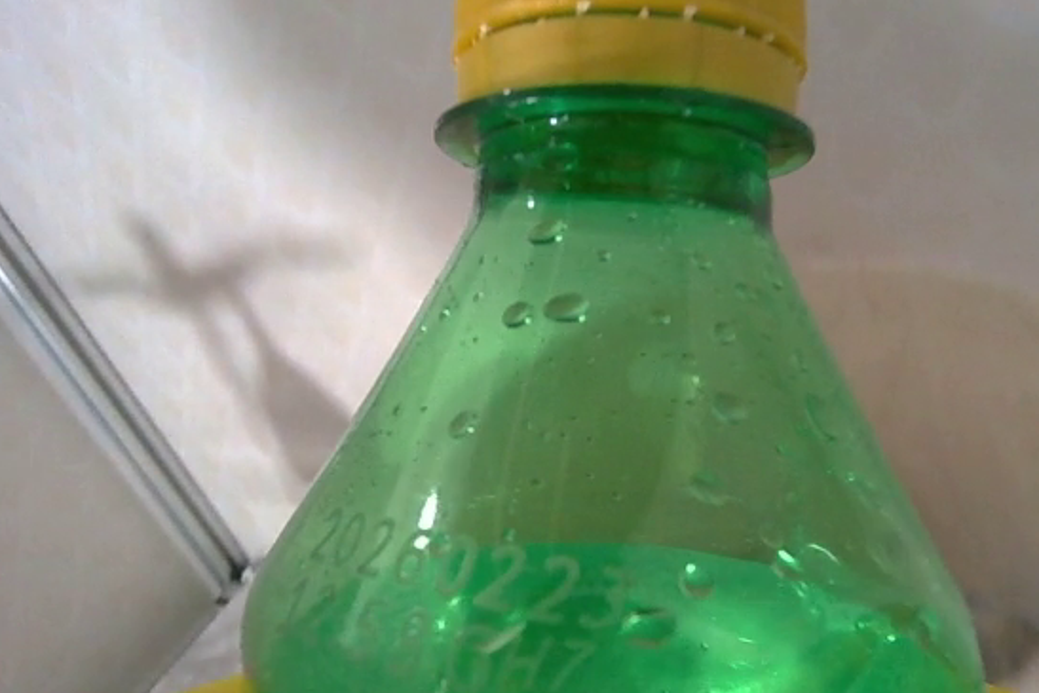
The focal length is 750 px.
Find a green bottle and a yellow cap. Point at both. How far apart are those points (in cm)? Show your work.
Green bottle: at (608, 585), depth ≈ 5.9 cm
Yellow cap: at (701, 12), depth ≈ 7.3 cm
Difference across the image ≈ 5.4 cm
Depth difference = 7.3 − 5.9 = 1.4 cm
Straight-line distance = √(difference across the image² + depth difference²) = √(5.4² + 1.4²) = 5.6 cm
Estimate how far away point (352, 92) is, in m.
0.427
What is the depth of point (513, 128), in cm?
7.9
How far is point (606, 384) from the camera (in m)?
0.067
